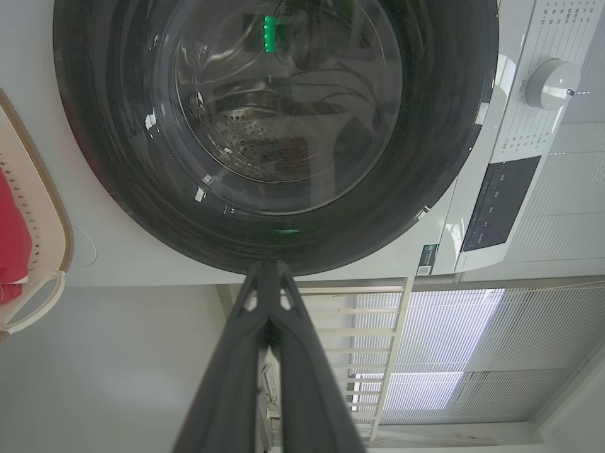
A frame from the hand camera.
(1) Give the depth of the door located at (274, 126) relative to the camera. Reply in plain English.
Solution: Measured from the camera, the door located at (274, 126) is 42.1 cm away.
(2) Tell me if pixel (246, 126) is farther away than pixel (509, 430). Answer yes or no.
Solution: No.
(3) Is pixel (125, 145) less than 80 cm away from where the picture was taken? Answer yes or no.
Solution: Yes.
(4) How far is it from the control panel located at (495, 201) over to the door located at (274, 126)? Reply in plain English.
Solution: The vector from the control panel located at (495, 201) to the door located at (274, 126) has a length of 33.8 cm.
